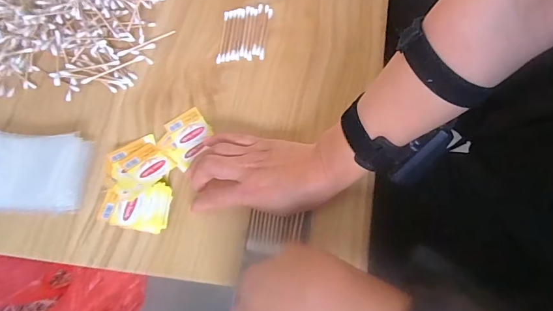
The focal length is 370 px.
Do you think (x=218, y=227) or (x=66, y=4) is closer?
(x=218, y=227)

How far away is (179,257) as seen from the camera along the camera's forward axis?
37.7 cm

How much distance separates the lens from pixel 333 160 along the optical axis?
0.336 meters

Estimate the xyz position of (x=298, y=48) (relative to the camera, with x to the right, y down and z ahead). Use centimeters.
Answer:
(2.7, -12.5, 43.1)

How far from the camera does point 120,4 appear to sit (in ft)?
1.579

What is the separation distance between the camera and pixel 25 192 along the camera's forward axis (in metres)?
0.410

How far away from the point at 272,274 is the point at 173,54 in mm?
301

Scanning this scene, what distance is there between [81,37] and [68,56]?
0.114ft

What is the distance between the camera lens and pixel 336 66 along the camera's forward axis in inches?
16.48

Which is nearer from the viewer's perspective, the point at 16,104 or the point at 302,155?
the point at 302,155

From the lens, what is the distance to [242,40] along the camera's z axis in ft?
1.455

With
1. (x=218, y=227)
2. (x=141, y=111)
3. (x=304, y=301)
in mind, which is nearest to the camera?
(x=304, y=301)

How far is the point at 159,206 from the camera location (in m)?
0.386

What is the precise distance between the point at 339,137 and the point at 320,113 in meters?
0.076

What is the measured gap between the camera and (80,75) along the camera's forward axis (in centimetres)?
46.0

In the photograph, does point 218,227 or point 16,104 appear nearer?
point 218,227

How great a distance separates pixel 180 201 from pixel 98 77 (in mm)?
178

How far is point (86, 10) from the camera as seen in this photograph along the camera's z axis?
480 mm

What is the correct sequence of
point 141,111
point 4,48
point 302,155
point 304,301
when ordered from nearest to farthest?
point 304,301 < point 302,155 < point 141,111 < point 4,48

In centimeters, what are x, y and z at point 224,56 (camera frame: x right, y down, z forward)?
(-5.8, -11.6, 44.3)

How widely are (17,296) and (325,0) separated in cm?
72.0

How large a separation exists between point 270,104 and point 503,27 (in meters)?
0.258

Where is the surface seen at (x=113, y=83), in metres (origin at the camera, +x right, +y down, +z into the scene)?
(-0.183, -0.084, 0.451)
